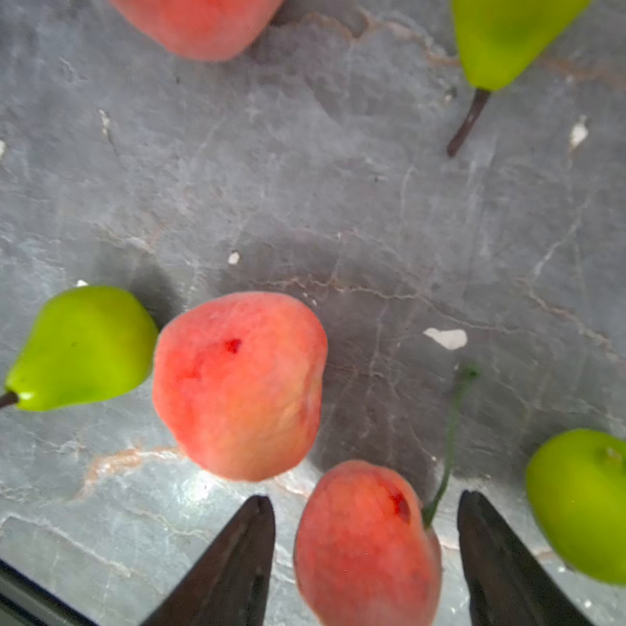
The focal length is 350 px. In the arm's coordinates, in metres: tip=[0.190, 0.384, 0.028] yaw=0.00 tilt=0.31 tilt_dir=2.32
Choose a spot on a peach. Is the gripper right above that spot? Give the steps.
Peach: at (363, 546)
Going straight down, the gripper lands at: (360, 512)
Offset right in the picture ≈ 0.005 m
Offset up in the picture ≈ 0.011 m (measured in the arm's xy plane; from this camera angle, the point appears below the landing spot)
Picture right, in the arm's axes = (cos(yaw), sin(yaw)) = (cos(0.00), sin(0.00)) = (1.000, 0.000)
Picture up, in the arm's axes = (-sin(yaw), cos(yaw)) = (0.000, 1.000)
Move = offset right × picture right + offset up × picture up = 0.005 × (1.000, 0.000) + 0.011 × (0.000, 1.000) = (0.005, 0.011) m
New position = tip + move = (0.190, 0.384) + (0.005, 0.011) = (0.195, 0.395) m
Length of the move = √(0.005² + 0.011²) = 0.012 m
Lined up (within 0.02 m)? 0.012 < 0.02, so yes
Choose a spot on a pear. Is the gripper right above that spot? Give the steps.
Pear: at (606, 506)
Going straight down, the gripper lands at: (360, 512)
Offset right in the picture ≈ 0.055 m
Offset up in the picture ≈ 0.017 m
Picture right, in the arm's axes = (cos(yaw), sin(yaw)) = (cos(0.00), sin(0.00)) = (1.000, 0.000)
Picture up, in the arm's axes = (-sin(yaw), cos(yaw)) = (0.000, 1.000)
Move = offset right × picture right + offset up × picture up = 0.055 × (1.000, 0.000) + 0.017 × (0.000, 1.000) = (0.055, 0.017) m
New position = tip + move = (0.190, 0.384) + (0.055, 0.017) = (0.245, 0.401) m
Length of the move = √(0.055² + 0.017²) = 0.058 m
Lined up (within 0.02 m)? 0.058 ≥ 0.02, so no
